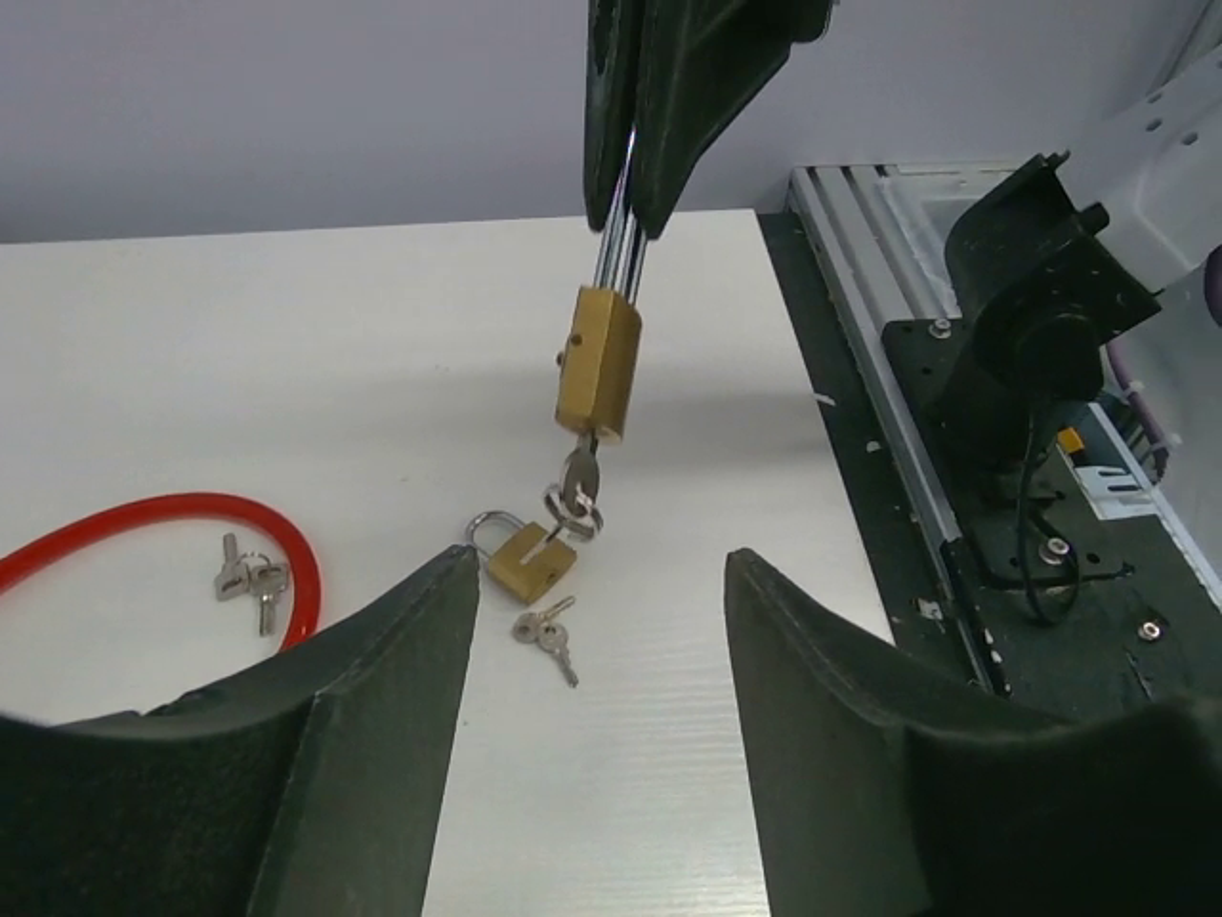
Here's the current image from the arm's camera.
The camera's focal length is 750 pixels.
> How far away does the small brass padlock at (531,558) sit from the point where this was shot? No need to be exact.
About 0.37 metres
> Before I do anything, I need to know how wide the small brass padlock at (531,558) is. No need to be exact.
About 0.04 metres
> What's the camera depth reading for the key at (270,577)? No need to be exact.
About 0.38 metres
